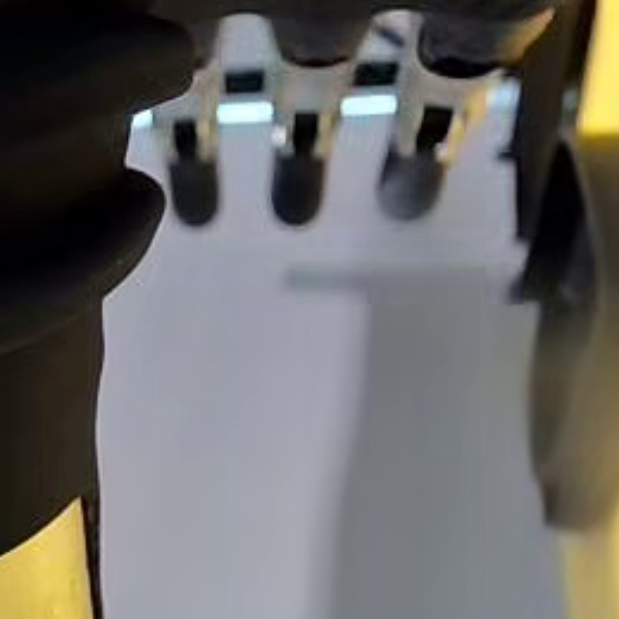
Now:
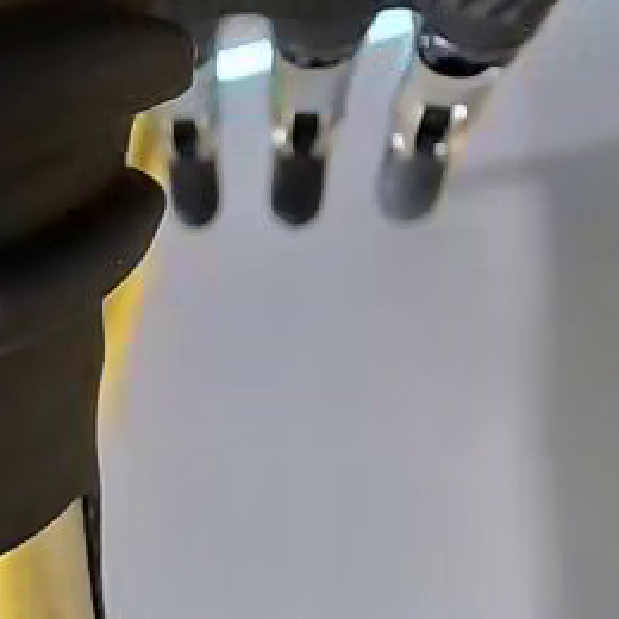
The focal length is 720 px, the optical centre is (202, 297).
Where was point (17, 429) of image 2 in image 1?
on the gripper
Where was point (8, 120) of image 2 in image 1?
on the gripper
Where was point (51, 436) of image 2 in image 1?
on the gripper
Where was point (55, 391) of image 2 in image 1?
on the gripper
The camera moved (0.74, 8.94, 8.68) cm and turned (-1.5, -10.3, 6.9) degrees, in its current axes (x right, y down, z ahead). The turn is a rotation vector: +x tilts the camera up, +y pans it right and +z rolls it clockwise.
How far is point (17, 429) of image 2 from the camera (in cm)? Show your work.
In image 1: it moves with the camera, so can't triangulate
Depth by eye ~ 6.7 cm
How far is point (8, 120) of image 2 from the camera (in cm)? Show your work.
In image 1: it moves with the camera, so can't triangulate
Depth by eye ~ 5.3 cm
